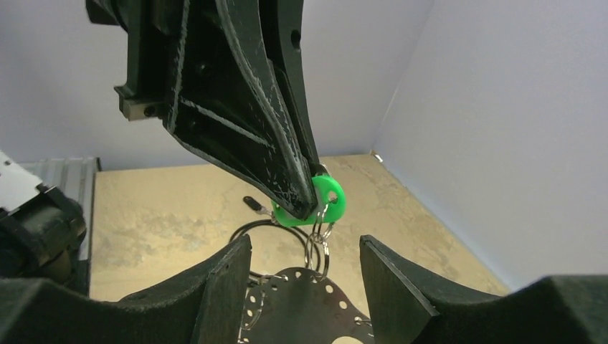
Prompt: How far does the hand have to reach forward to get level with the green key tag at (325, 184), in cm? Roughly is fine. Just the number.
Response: 1

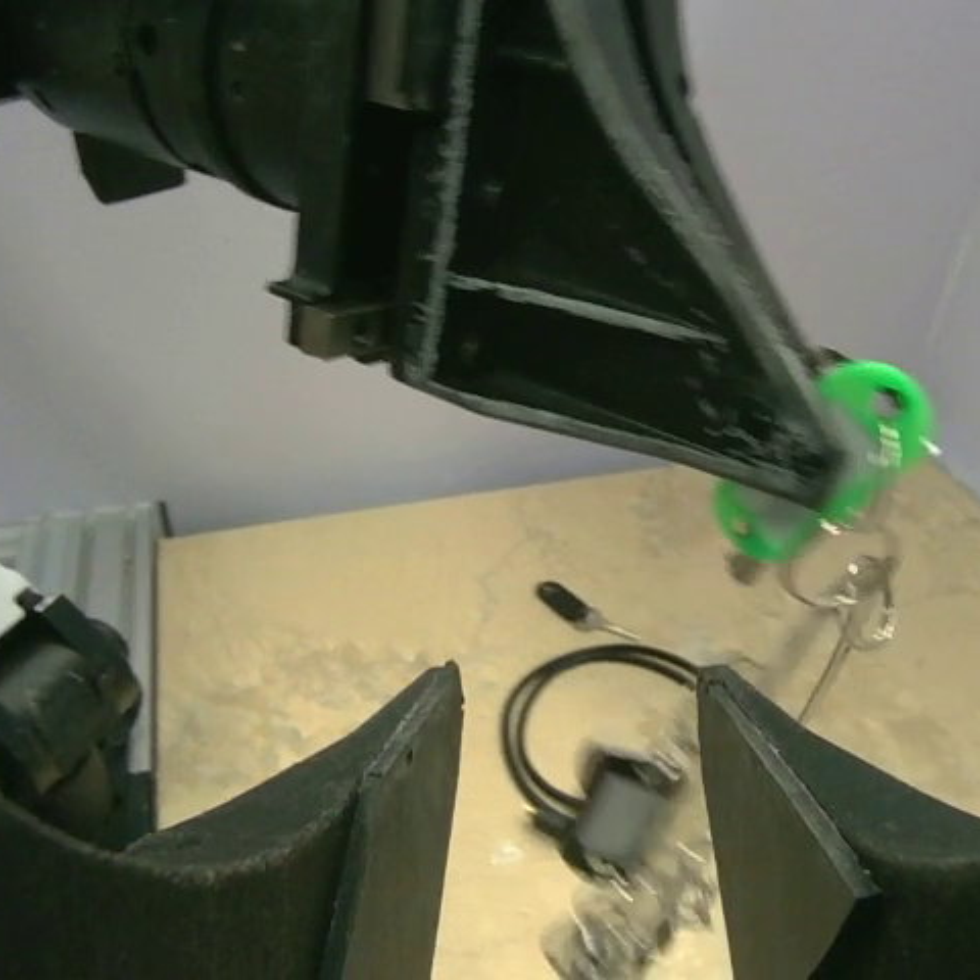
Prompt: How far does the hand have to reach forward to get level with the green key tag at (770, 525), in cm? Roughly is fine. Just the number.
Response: 3

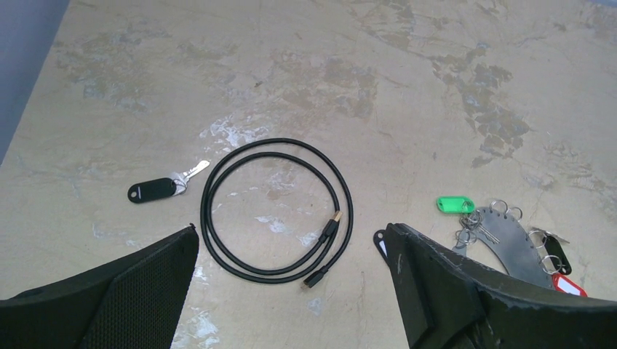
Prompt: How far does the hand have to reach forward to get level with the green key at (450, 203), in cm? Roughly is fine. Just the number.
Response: 14

